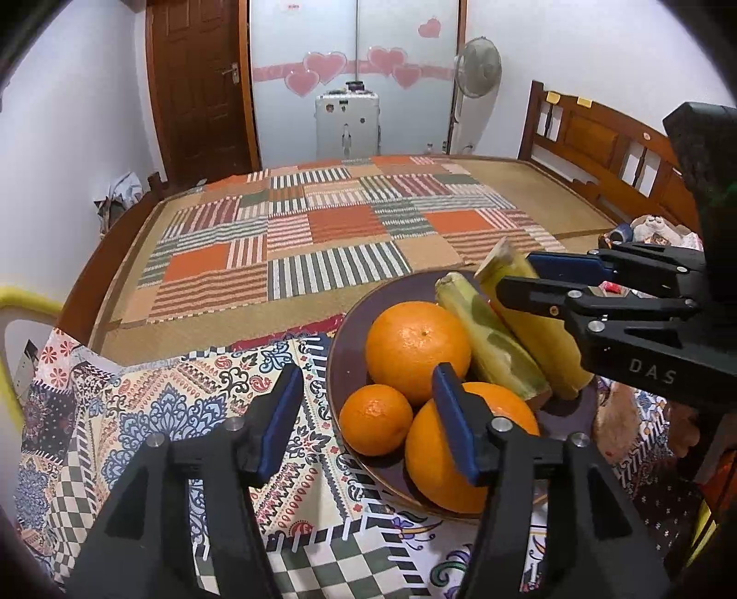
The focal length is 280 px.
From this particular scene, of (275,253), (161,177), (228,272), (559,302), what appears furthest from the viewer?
(161,177)

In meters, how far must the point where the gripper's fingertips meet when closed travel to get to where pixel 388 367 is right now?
0.018

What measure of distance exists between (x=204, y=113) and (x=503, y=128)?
231.1 centimetres

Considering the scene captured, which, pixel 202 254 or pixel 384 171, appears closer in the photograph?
pixel 202 254

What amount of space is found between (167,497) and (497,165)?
60.30 inches

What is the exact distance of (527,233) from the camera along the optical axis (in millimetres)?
716

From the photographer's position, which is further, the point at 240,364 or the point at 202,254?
the point at 202,254

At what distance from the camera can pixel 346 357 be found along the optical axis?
0.181 metres

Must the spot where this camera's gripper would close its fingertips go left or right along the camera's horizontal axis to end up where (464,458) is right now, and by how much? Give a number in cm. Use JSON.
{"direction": "right", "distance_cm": 2.7}

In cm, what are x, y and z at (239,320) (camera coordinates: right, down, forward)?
(-23.5, 4.2, 47.3)

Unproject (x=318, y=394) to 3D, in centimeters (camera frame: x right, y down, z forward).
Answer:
(-3.5, 6.7, 18.5)

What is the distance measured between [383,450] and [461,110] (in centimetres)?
210.2

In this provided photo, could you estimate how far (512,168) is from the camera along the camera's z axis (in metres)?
1.201

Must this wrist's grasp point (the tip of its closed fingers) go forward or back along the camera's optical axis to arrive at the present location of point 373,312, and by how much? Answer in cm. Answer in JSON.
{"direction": "forward", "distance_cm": 8.0}

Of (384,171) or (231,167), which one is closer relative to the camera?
(384,171)

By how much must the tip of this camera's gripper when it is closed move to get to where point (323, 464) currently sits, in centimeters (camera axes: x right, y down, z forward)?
(-2.8, 6.7, 1.9)

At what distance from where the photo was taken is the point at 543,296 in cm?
11.8

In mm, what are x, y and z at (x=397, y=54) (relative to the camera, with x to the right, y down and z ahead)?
(190, -1660, 1397)

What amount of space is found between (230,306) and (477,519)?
0.513 metres

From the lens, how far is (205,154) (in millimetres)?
1953

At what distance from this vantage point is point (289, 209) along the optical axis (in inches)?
30.38

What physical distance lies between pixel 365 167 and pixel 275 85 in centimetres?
108.9

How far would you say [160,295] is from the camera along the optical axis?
0.514m

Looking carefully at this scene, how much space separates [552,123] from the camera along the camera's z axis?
105.7 cm

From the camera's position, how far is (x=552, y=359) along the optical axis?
14.1 cm

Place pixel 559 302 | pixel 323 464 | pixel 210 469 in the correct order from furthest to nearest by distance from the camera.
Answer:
pixel 323 464, pixel 559 302, pixel 210 469

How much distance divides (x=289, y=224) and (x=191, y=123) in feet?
6.845
